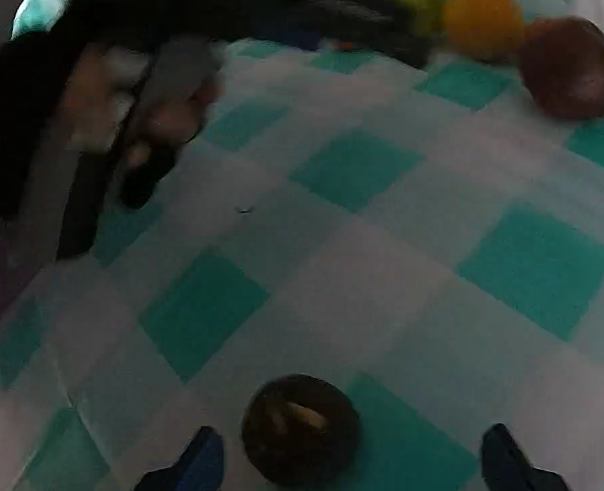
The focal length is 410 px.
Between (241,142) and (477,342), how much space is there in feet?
0.715

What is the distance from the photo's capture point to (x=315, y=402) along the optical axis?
0.421 feet

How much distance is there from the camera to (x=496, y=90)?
26.0cm

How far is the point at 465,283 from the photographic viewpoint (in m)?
0.167

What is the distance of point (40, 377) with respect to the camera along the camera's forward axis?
0.214m

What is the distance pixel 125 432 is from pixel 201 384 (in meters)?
0.047

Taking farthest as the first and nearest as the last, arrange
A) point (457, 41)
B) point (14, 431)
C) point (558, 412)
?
point (457, 41) > point (14, 431) > point (558, 412)

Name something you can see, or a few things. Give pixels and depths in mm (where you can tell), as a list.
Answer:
- dark sleeve (37, 103)
- separate dark brown fruit (302, 430): 122 mm

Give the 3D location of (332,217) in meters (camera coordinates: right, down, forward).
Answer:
(0.016, -0.015, 0.216)

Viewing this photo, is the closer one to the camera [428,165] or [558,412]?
[558,412]

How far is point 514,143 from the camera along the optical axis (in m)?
0.219

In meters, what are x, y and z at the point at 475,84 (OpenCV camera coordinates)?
(0.121, -0.124, 0.270)

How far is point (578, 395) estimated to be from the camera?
12.0 cm

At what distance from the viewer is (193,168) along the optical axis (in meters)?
0.294

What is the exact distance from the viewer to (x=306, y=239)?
212 mm

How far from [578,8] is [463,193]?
0.777 feet

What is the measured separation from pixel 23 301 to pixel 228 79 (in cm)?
27.7

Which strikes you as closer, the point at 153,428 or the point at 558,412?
the point at 558,412
